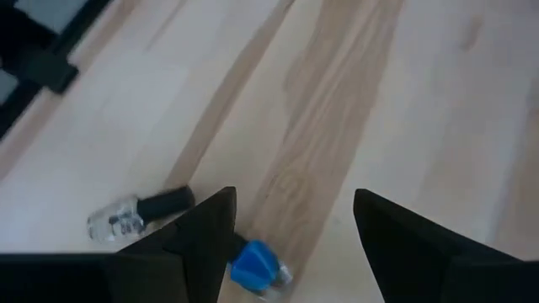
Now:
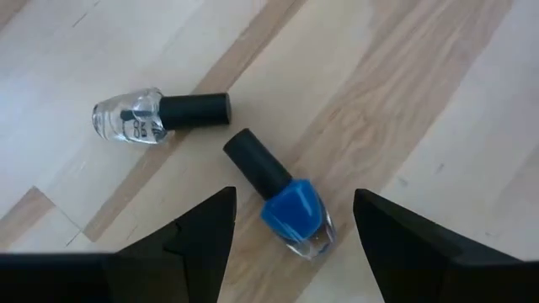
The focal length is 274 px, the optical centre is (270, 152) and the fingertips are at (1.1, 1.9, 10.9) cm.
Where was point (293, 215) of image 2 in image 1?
[254, 270]
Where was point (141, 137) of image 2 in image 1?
[126, 233]
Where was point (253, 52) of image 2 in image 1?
[203, 147]
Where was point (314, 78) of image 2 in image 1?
[253, 156]
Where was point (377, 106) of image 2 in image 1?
[304, 168]
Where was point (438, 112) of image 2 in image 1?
[348, 166]
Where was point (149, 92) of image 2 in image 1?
[129, 198]
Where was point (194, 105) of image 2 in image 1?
[164, 202]
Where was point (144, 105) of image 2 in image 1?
[126, 209]
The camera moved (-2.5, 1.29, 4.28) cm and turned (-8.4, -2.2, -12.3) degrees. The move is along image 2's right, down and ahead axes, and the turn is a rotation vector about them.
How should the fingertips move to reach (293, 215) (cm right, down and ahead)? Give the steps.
Match in image 1: (254, 270)
Lens distortion: small
With the camera's turn undone = (254, 270) rotated by (8.4, 2.2, 12.3) degrees = (246, 220)
Shift in x = 246 − 293 = -47 px
Pixels from centre = 246 − 270 = -24 px
Depth = (focal length × move right − pixels from centre × move ahead) ÷ shift = (274 × (-2.5) − (-24) × 4.28) ÷ (-47) = (-685 − (-102.72)) ÷ (-47) = -582.28 ÷ (-47) = 12.4 cm
Right of the camera = (x − centre x) × depth ÷ focal length = (293 − 270) × 12.4 ÷ 274 = 1.0 cm
Down from the camera = (y − centre y) × depth ÷ focal length = (215 − 152) × 12.4 ÷ 274 = 2.9 cm
Offset = (right, down, depth) − fingertips = (1.0, 2.9, 12.4) − (1.1, 1.9, 10.9) = (-0.1, 1.0, 1.5) cm
Would closing now pinch that exact spot? maybe
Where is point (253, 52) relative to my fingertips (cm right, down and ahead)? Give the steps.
Match in image 1: (203, 147)
Lens distortion: small
With the camera's turn undone = (203, 147) rotated by (8.4, 2.2, 12.3) degrees = (220, 94)
Shift in y = 94 − 52 = 42 px
Pixels from centre = 94 − 152 = -58 px
Depth = (focal length × move down − pixels from centre × move ahead) ÷ shift = (274 × 1.29 − (-58) × 4.28) ÷ 42 = (353.46 − (-248.24)) ÷ 42 = 601.7 ÷ 42 = 14.3 cm
Right of the camera = (x − centre x) × depth ÷ focal length = (253 − 270) × 14.3 ÷ 274 = -0.9 cm
Down from the camera = (y − centre y) × depth ÷ focal length = (52 − 152) × 14.3 ÷ 274 = -5.2 cm
Offset = (right, down, depth) − fingertips = (-0.9, -5.2, 14.3) − (1.1, 1.9, 10.9) = (-2.0, -7.1, 3.4) cm
Would closing now pinch that exact spot? no
